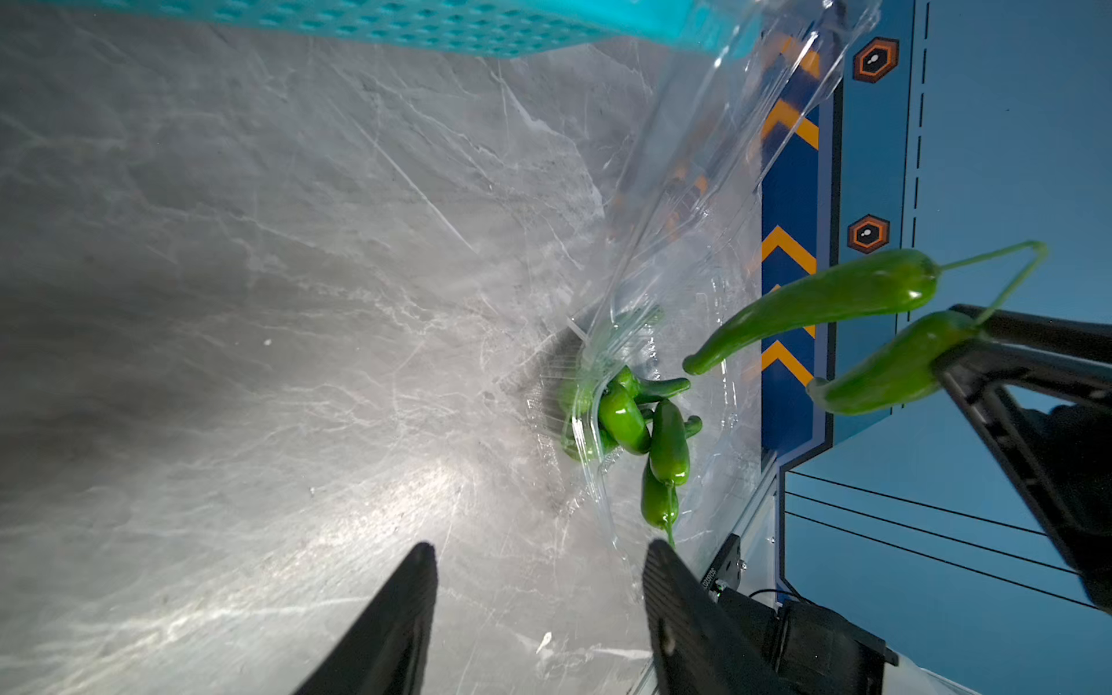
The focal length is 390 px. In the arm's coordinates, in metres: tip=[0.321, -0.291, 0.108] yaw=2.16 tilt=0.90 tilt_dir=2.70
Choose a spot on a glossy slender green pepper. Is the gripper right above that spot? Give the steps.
Glossy slender green pepper: at (669, 457)
Going straight down, the gripper lands at: (378, 468)
Offset right in the picture ≈ 0.151 m
Offset up in the picture ≈ -0.022 m (measured parallel to the ground, though from here the point appears above the landing spot)
Picture right, in the arm's axes = (cos(yaw), sin(yaw)) = (cos(2.16), sin(2.16)) = (-0.556, 0.831)
Picture up, in the arm's axes = (-sin(yaw), cos(yaw)) = (-0.831, -0.556)
Move = offset right × picture right + offset up × picture up = 0.151 × (-0.556, 0.831) + (-0.022) × (-0.831, -0.556) = (-0.066, 0.138) m
Goal = tip + move = (0.321, -0.291) + (-0.066, 0.138) = (0.255, -0.153) m
Length of the move = √((-0.066)² + 0.138²) = 0.153 m
Lined up (within 0.02 m)? 0.153 ≥ 0.02, so no
